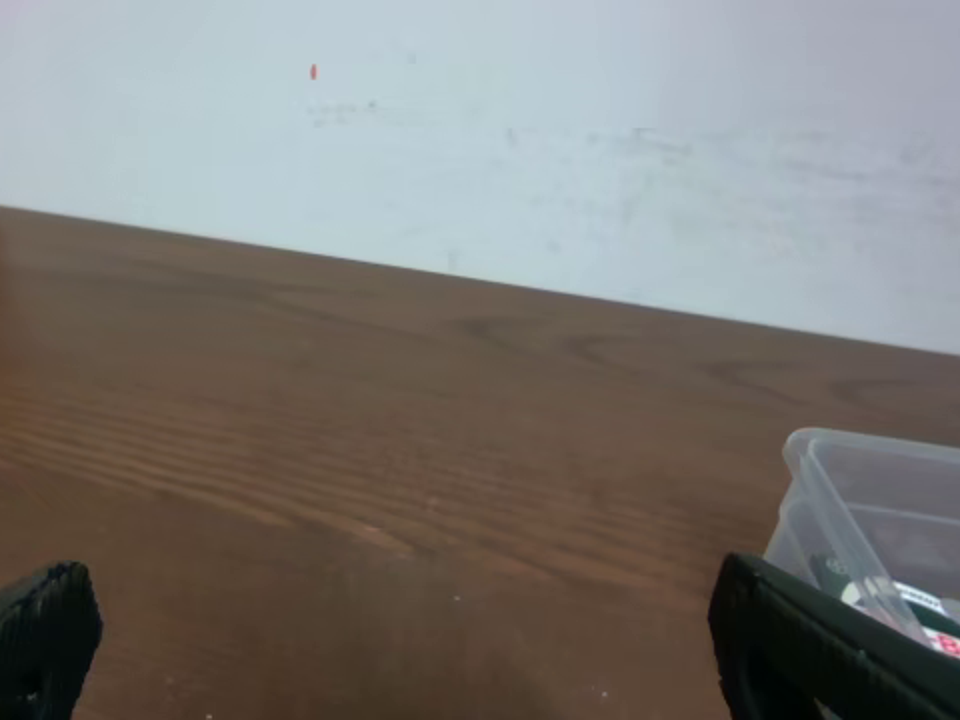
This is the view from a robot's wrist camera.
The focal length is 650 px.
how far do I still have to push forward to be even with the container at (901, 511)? About 157 mm
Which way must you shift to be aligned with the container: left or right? Right
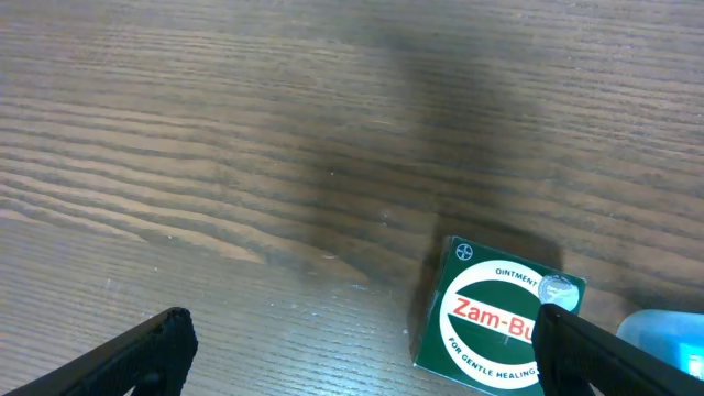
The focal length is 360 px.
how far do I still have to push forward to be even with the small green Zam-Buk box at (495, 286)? About 59 mm
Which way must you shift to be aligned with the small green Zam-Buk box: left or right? Right
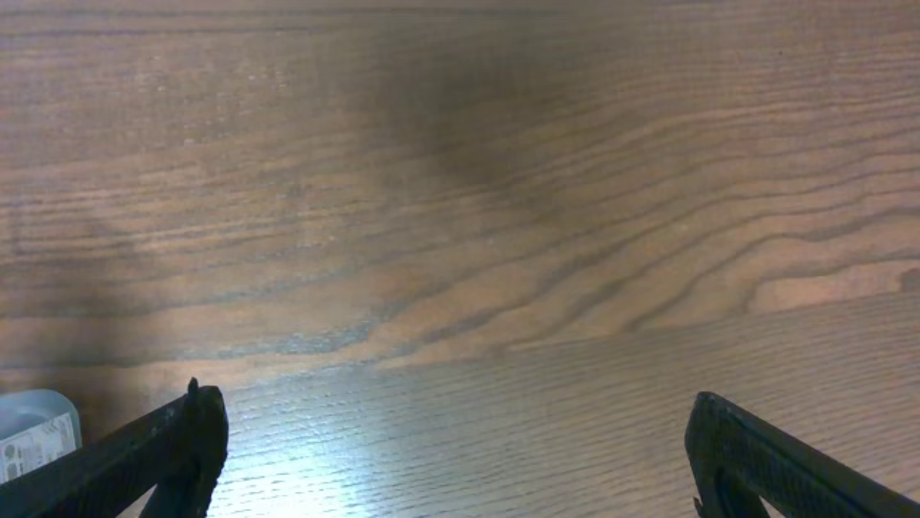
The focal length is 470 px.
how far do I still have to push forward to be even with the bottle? About 100 mm
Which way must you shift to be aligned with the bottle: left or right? Left
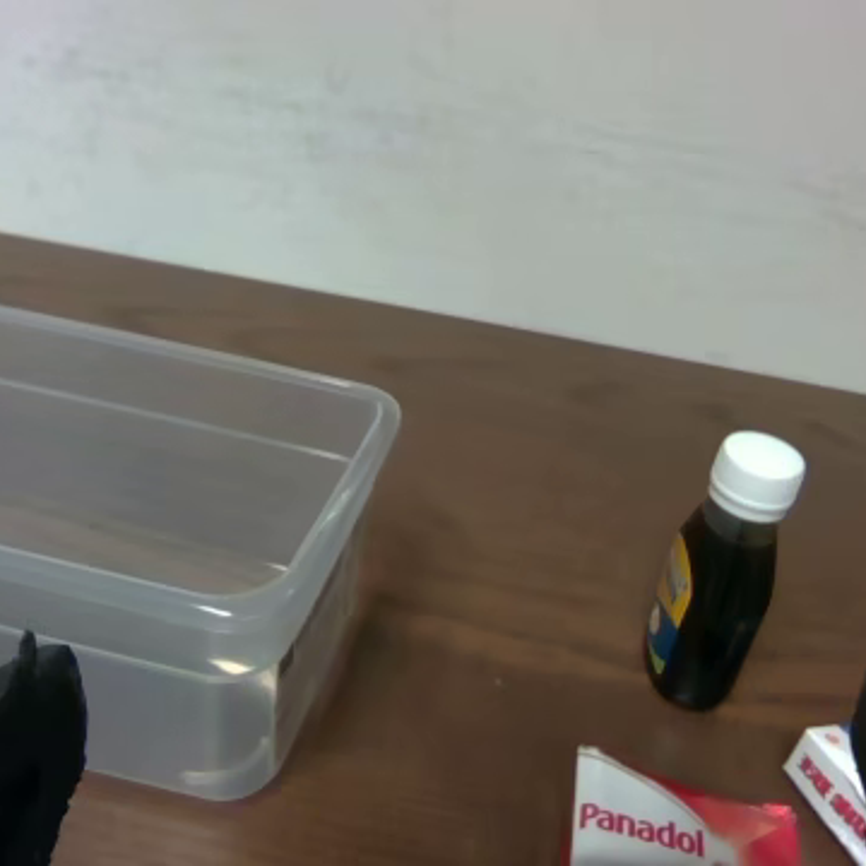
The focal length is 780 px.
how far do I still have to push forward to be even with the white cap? About 170 mm
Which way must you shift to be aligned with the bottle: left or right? Right
